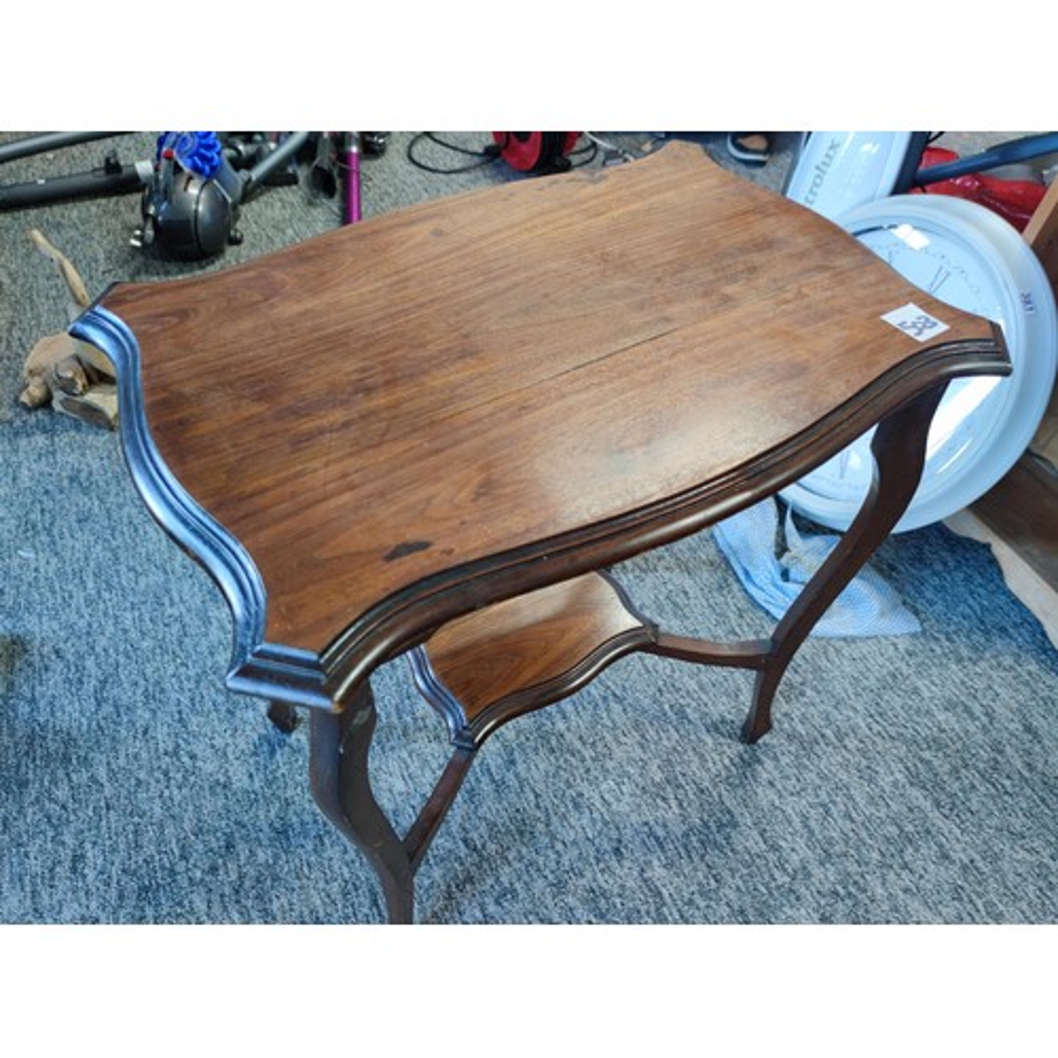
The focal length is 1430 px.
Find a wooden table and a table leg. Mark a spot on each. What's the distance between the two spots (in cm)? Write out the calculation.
Wooden table: at (513, 436), depth: about 101.1 cm
Table leg: at (853, 544), depth: about 125.0 cm
Gap in the image plane: about 30.5 cm
Depth gap = 125.0 - 101.1 = 23.9 cm
Straight-line distance = sqrt(gap in the image plane^2 + depth gap^2) = sqrt(30.5^2 + 23.9^2) = 38.7 cm
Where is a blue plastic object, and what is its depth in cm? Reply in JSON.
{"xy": [193, 151], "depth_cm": 194.6}
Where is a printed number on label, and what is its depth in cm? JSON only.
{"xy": [915, 322], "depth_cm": 111.4}
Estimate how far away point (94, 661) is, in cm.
146.1
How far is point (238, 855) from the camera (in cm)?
131.8
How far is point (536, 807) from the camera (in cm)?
137.8
